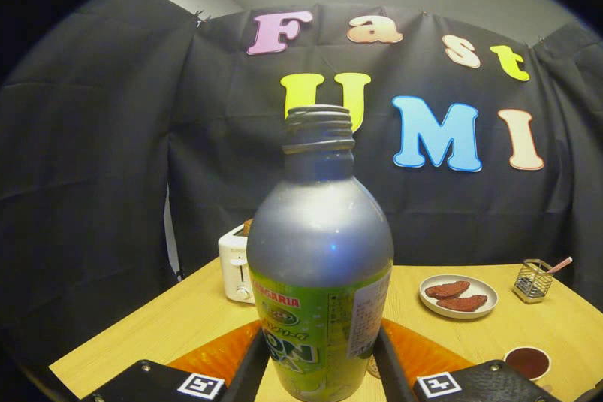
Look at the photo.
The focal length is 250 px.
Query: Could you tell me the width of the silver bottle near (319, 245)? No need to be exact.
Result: Around 6 cm
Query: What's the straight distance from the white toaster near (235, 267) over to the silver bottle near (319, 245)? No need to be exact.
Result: Around 41 cm
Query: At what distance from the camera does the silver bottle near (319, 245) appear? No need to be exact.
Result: Around 8 cm
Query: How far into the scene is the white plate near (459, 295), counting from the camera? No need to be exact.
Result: Around 48 cm
